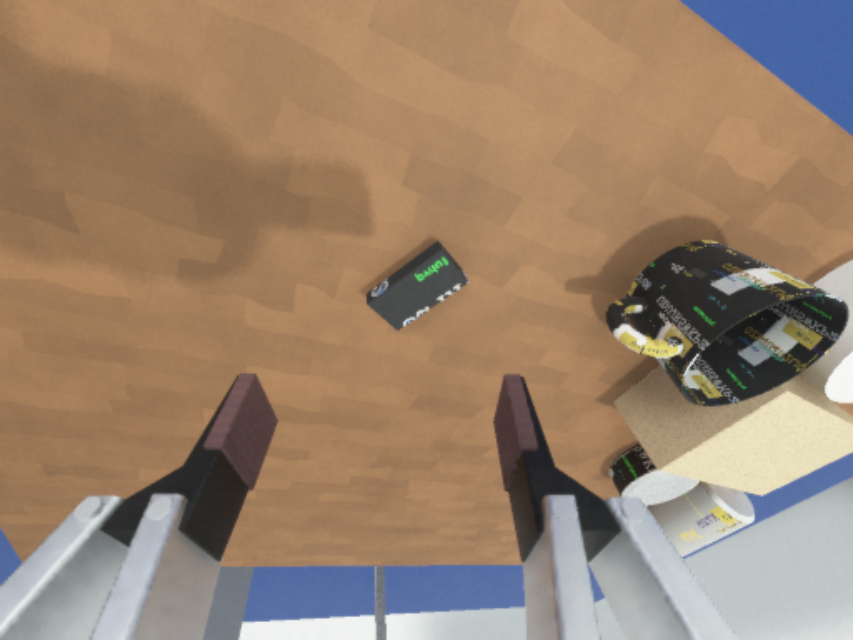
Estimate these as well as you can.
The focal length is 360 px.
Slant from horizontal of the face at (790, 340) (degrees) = 85
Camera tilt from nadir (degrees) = 40
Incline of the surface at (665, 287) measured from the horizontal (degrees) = 85
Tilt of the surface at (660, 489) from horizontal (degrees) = 0
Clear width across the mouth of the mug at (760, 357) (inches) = 3
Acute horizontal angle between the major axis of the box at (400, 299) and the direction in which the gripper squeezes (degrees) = 37
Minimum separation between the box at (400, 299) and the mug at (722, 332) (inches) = 3
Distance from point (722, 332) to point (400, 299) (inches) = 6
